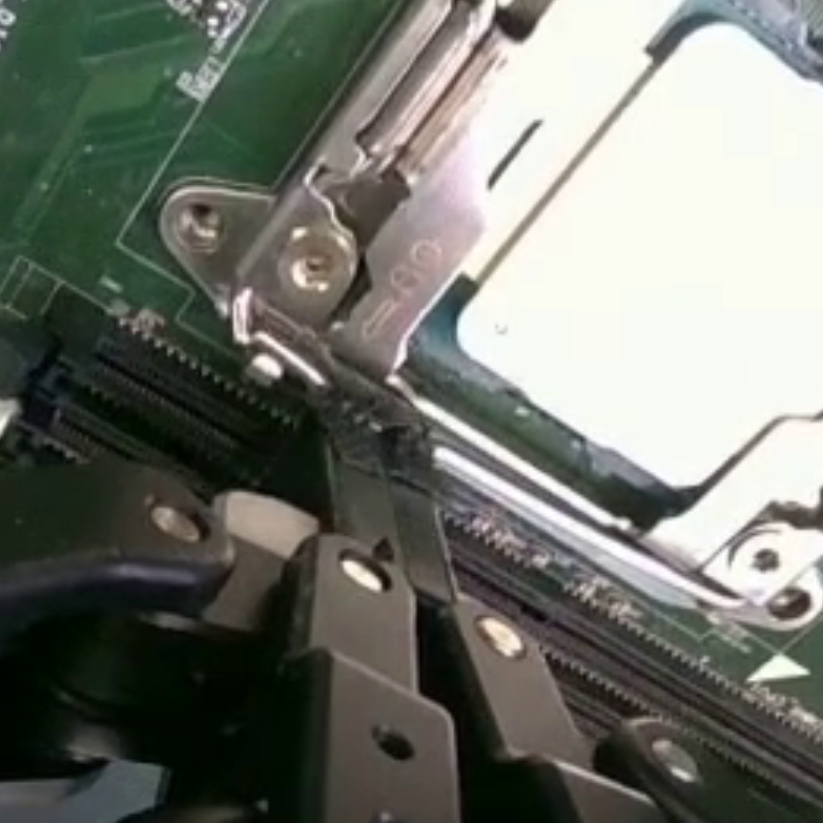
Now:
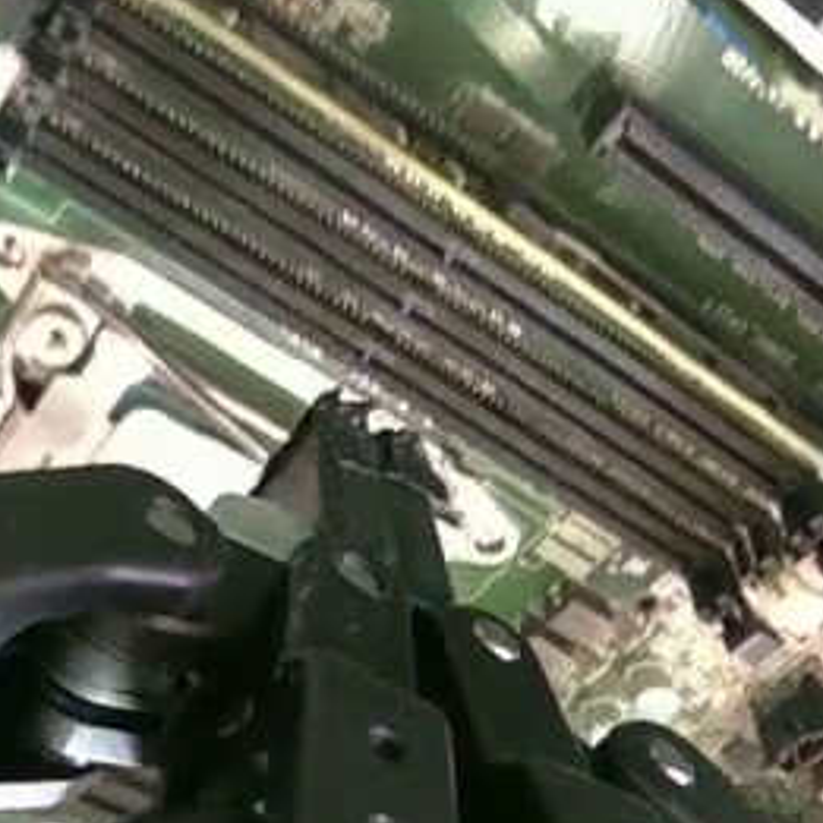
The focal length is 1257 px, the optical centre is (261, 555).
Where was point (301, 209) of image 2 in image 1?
out of view
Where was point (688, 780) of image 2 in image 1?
on the gripper
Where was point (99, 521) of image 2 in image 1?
on the gripper
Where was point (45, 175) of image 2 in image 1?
out of view
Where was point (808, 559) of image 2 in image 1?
out of view
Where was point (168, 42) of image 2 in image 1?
out of view
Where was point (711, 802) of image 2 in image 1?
on the gripper
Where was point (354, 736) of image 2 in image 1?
on the gripper
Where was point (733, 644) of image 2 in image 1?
out of view
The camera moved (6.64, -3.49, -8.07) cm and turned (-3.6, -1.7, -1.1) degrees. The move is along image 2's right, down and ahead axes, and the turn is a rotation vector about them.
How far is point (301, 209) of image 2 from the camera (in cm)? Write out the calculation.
In image 1: out of view, so can't triangulate
Depth ≈ 18.1 cm
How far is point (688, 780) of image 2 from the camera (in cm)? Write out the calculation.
In image 1: it moves with the camera, so can't triangulate
Depth ≈ 11.5 cm
